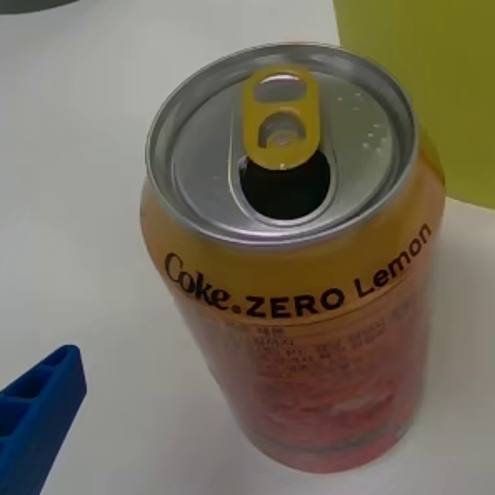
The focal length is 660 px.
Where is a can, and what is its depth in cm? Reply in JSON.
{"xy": [300, 227], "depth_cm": 11.9}
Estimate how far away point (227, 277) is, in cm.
12.1
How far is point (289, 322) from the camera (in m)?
0.123
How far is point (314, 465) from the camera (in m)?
0.195
